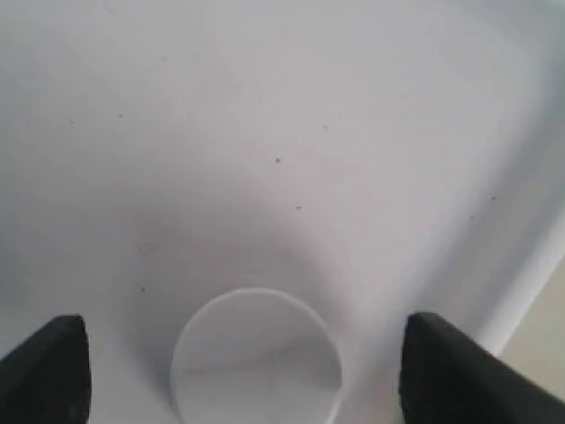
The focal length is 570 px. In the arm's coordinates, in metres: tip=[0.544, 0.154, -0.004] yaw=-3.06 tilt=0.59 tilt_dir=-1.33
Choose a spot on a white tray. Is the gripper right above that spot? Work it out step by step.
White tray: at (125, 133)
Going straight down, the gripper lands at: (256, 351)
Gap right in the picture: about -0.040 m
Gap up in the picture: about 0.062 m
Picture right, in the arm's axes = (cos(yaw), sin(yaw)) = (cos(-3.06), sin(-3.06)) = (-0.997, -0.082)
Picture up, in the arm's axes = (-sin(yaw), cos(yaw)) = (0.082, -0.997)
Move = gap right * picture right + gap up * picture up = -0.040 * (-0.997, -0.082) + 0.062 * (0.082, -0.997) = (0.045, -0.059) m
New position = tip + move = (0.544, 0.154) + (0.045, -0.059) = (0.589, 0.095) m
Distance to move = sqrt(0.045^2 + (-0.059)^2) = 0.074 m
Lined up (within 0.02 m)? 0.074 >= 0.02, so no
